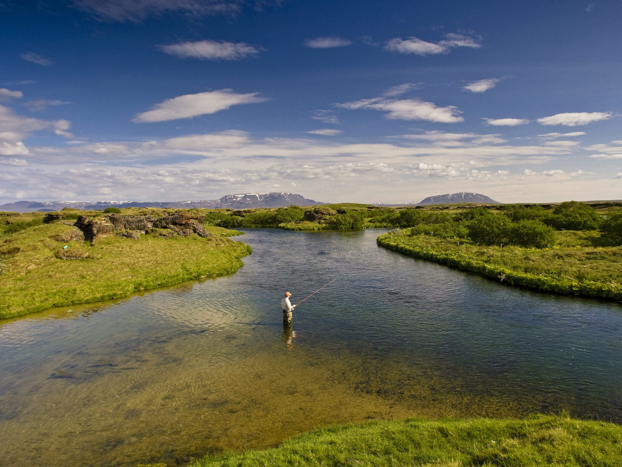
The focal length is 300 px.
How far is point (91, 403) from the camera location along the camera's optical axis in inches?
564

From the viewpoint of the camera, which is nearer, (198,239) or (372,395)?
(372,395)

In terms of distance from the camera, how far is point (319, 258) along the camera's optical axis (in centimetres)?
5475

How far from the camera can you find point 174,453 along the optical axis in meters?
11.1

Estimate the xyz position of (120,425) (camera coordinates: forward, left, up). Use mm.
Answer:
(12778, 8019, -8138)

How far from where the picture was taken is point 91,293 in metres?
29.7

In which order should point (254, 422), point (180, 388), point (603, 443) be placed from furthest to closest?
point (180, 388), point (254, 422), point (603, 443)

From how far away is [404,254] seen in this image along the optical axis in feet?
185

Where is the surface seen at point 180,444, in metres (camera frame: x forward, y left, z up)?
(11.61, 5.01, -8.16)

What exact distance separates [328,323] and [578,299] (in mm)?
24824

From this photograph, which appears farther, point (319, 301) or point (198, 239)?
point (198, 239)

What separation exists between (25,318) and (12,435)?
1686 centimetres

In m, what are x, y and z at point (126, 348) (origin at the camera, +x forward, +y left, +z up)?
(19.96, 12.11, -7.64)

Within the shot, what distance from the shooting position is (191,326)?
23624 millimetres

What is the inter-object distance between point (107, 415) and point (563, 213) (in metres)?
99.0

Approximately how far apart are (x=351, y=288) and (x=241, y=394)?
21.1 metres

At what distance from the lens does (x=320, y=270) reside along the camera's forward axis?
44.1 m

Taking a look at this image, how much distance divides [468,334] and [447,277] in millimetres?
18088

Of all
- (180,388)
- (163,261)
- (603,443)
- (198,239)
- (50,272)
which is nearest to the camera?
(603,443)

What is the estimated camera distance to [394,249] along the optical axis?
6286 cm

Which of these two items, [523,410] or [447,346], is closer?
[523,410]

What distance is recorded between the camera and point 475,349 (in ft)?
62.1

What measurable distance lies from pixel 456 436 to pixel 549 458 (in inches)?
109
